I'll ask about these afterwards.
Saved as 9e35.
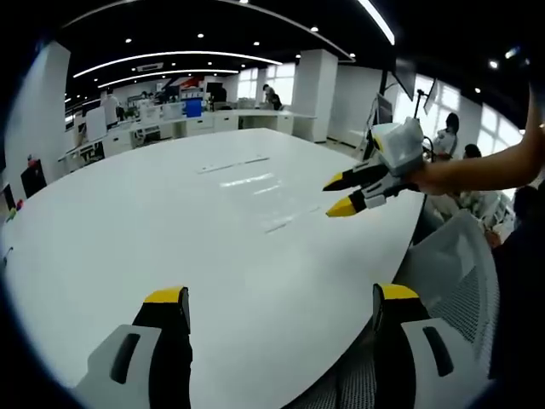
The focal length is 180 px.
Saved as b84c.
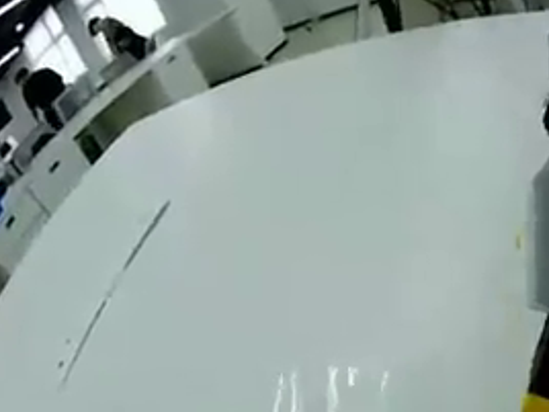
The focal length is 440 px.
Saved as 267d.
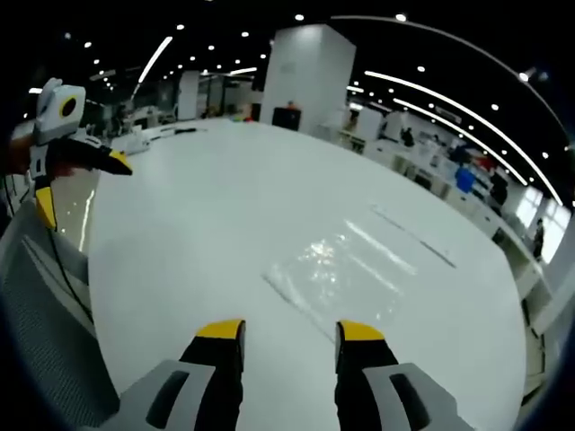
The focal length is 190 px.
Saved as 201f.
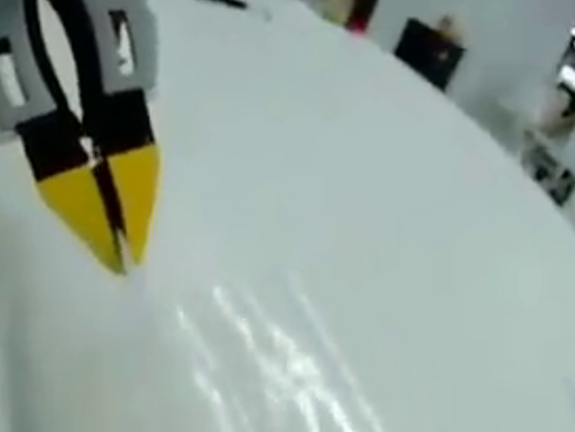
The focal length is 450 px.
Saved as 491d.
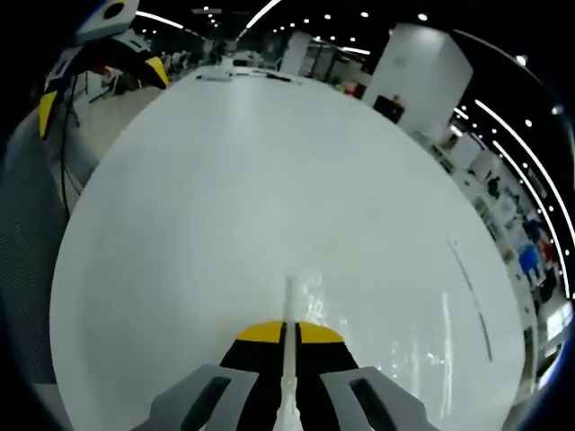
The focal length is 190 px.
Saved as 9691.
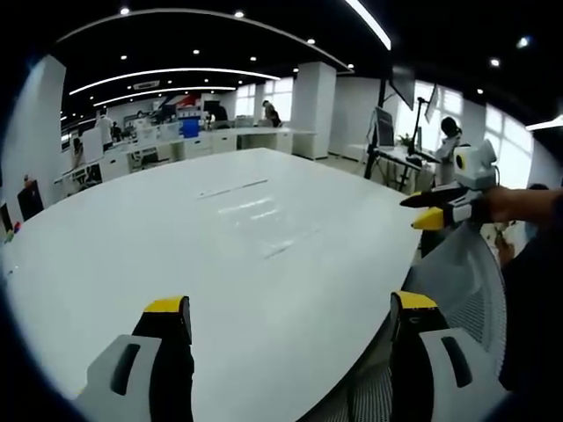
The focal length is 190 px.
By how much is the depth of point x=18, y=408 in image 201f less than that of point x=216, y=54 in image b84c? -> 4.45 m
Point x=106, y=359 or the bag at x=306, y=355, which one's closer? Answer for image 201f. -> Point x=106, y=359
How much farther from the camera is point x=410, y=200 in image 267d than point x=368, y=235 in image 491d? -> 0.39 m
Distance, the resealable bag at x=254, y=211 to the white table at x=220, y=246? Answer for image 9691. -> Roughly 0.17 m
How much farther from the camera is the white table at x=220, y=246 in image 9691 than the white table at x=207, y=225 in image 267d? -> 0.07 m
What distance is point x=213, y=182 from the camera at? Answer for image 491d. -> Roughly 0.19 m
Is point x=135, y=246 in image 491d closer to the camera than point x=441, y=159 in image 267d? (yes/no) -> Yes
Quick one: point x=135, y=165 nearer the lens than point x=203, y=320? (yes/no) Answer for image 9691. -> No
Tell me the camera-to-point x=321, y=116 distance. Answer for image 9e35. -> Roughly 4.44 m
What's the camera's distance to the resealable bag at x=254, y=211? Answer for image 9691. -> Roughly 0.51 m
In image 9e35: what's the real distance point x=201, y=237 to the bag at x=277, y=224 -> Roughly 0.15 m
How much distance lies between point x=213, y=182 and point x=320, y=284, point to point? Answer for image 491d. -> Roughly 0.15 m
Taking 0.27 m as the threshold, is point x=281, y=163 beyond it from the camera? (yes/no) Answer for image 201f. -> Yes
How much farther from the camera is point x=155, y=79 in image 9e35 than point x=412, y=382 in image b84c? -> 4.16 m
